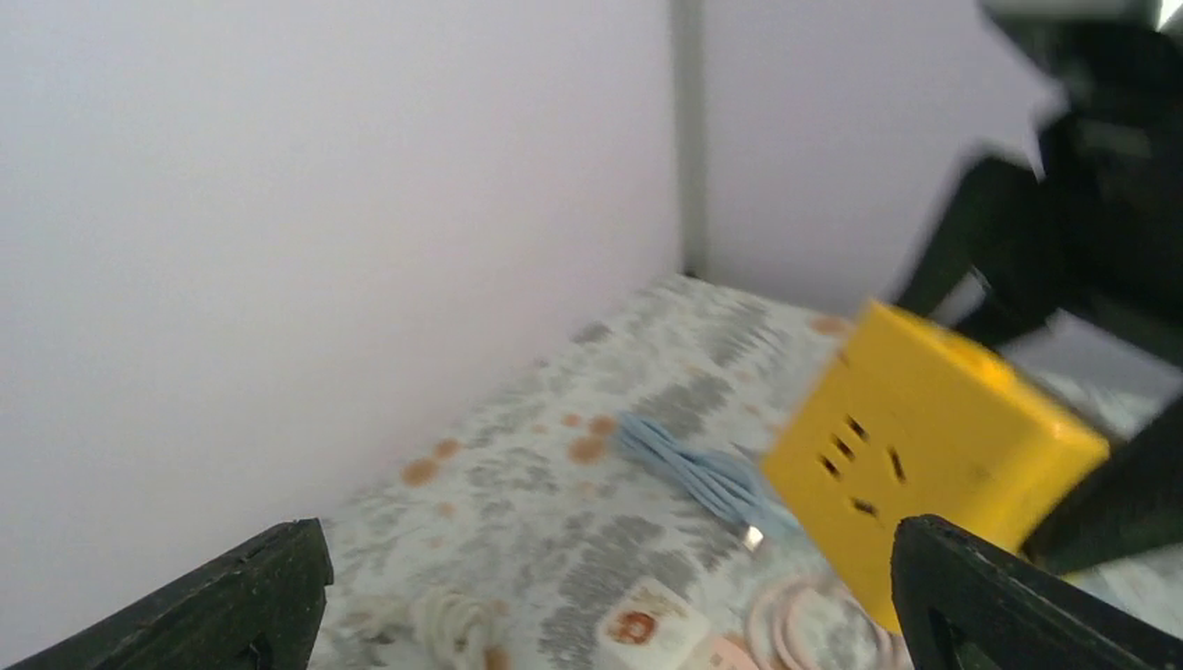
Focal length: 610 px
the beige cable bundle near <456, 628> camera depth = 448 mm.
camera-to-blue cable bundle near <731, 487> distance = 551 mm.
